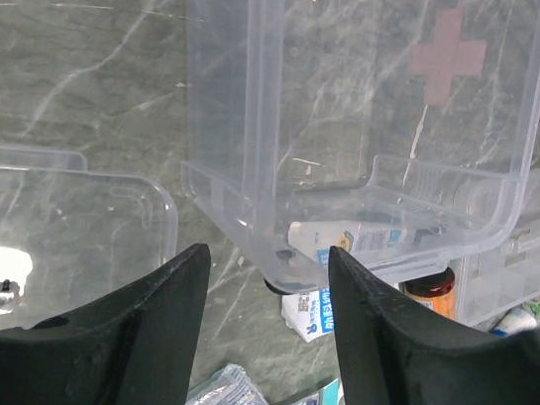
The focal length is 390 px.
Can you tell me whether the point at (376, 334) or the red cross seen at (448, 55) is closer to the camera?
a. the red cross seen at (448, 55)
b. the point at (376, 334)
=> b. the point at (376, 334)
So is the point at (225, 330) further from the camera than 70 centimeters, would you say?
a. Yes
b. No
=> b. No
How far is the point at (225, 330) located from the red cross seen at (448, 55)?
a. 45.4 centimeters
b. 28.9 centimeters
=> b. 28.9 centimeters
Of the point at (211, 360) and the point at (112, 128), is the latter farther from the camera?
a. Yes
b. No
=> b. No
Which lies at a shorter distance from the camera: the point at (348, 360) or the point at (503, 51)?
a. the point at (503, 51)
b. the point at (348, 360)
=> b. the point at (348, 360)
